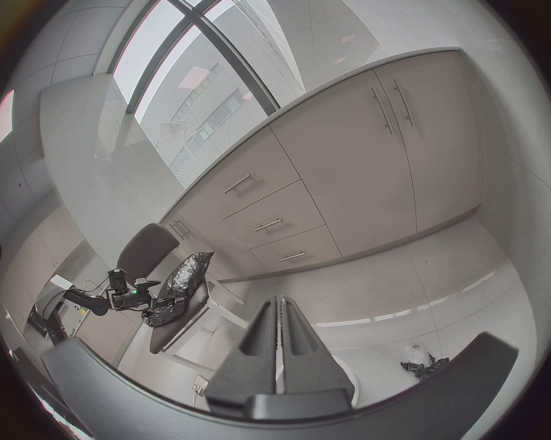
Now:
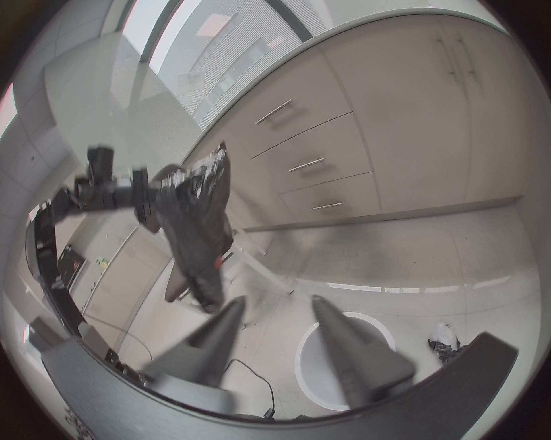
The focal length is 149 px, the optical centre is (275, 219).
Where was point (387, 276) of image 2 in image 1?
[354, 311]
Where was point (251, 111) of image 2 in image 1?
[220, 181]
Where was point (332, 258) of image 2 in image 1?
[303, 302]
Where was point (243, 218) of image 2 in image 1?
[219, 271]
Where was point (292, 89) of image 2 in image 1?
[250, 165]
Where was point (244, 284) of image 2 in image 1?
[224, 334]
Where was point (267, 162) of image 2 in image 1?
[236, 223]
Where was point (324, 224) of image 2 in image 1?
[294, 270]
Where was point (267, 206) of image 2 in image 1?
[240, 260]
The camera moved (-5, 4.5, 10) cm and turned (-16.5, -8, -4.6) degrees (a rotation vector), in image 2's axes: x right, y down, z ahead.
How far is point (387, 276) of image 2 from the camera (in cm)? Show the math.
Same point in image 1: (354, 311)
Lens distortion: too large to triangulate
Depth ≈ 48.9 cm
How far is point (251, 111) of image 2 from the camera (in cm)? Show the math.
Same point in image 1: (220, 181)
Lens distortion: too large to triangulate
Depth ≈ 45.9 cm
